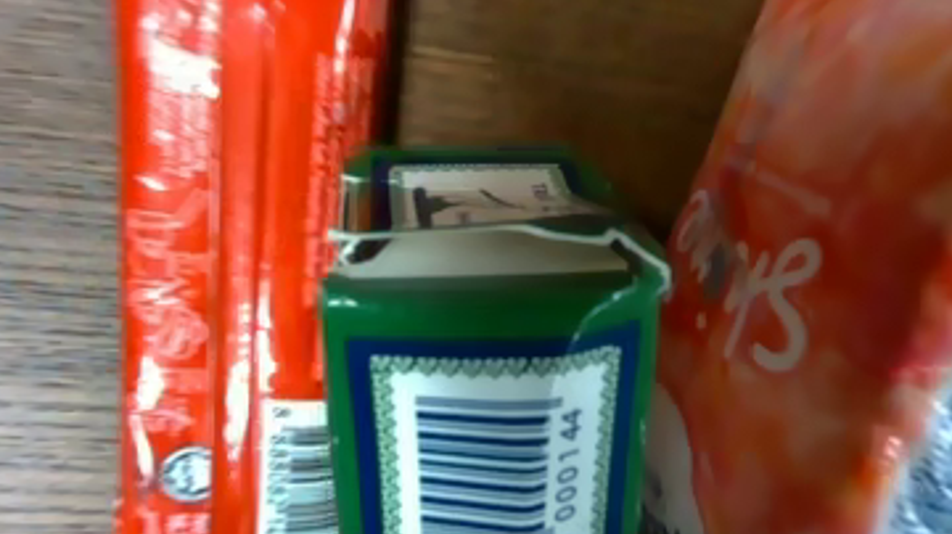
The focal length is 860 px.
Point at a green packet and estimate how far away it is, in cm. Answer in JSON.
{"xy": [493, 286], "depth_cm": 5.9}
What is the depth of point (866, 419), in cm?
7.4
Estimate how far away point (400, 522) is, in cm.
6.4
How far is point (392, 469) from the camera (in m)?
0.062
